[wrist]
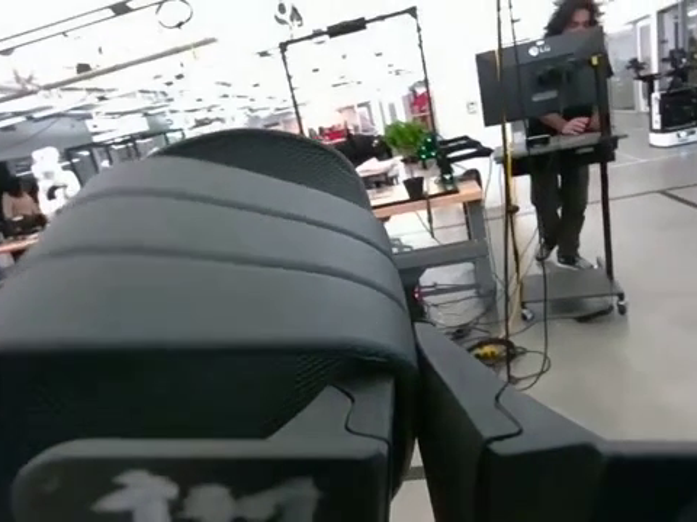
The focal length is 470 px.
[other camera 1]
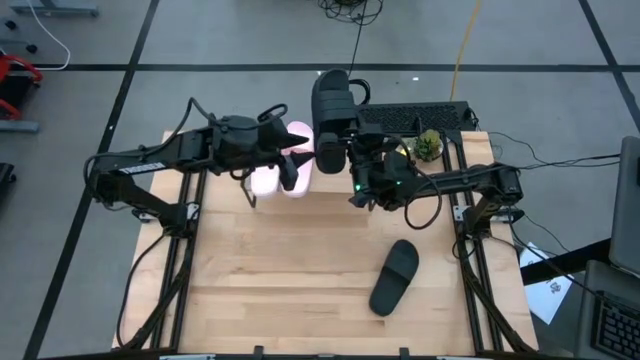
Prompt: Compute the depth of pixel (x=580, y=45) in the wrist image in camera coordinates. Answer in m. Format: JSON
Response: {"answer_m": 2.08}

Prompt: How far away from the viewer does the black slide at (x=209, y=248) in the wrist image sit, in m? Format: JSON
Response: {"answer_m": 0.10}

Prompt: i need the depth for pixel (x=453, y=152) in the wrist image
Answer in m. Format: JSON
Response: {"answer_m": 2.78}

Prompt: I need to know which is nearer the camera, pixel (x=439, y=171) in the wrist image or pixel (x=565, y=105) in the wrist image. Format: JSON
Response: {"answer": "pixel (x=565, y=105) in the wrist image"}

